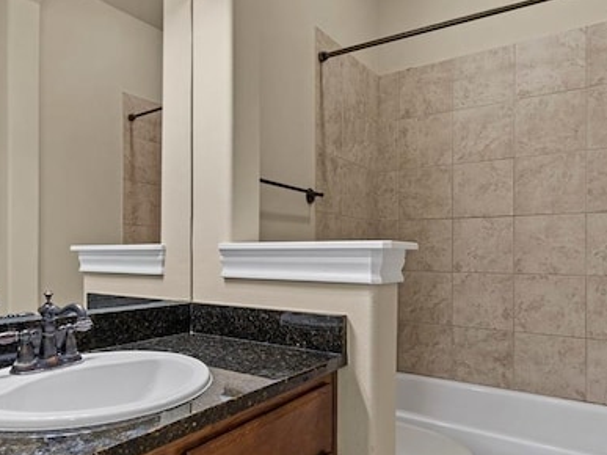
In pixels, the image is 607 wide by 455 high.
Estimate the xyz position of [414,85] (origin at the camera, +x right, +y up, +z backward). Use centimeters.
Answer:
(58, 75, -280)

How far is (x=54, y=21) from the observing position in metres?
1.24

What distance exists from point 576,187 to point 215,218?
1.75m

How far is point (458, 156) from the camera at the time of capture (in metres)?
2.66

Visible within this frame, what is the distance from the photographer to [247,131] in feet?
4.96

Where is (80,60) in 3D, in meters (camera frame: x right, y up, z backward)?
(-0.60, 0.45, -1.30)

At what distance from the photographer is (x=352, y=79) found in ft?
8.65

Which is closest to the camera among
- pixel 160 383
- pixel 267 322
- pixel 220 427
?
pixel 220 427

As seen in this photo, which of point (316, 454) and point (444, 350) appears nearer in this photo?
point (316, 454)

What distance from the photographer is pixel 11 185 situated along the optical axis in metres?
1.11

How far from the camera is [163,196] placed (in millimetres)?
1503

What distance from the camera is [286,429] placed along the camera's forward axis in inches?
40.6

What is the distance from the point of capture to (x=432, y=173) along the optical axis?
2.73m

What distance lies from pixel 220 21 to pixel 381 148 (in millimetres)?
1578

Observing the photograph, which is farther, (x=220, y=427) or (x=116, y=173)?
(x=116, y=173)

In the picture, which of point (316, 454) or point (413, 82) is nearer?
point (316, 454)

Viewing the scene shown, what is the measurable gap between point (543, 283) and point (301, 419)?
5.76ft

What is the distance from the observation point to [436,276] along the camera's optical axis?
8.89ft

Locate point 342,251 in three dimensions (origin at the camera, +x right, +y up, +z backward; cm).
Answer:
(9, -6, -122)

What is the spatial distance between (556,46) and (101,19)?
6.69 feet

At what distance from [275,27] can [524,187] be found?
1377 millimetres

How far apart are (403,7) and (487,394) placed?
2.06 metres

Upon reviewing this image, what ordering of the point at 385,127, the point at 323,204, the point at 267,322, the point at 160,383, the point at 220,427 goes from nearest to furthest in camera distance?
the point at 220,427 → the point at 160,383 → the point at 267,322 → the point at 323,204 → the point at 385,127
